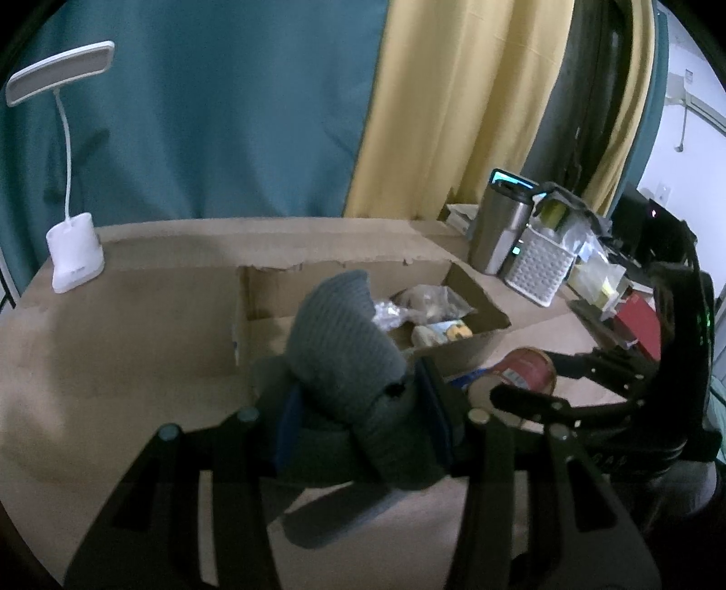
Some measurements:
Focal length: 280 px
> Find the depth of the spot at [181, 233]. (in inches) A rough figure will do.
16 inches
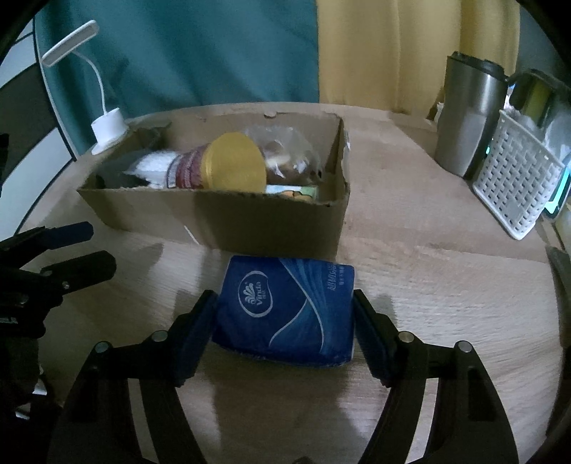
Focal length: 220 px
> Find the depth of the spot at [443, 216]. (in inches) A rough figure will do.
7 inches
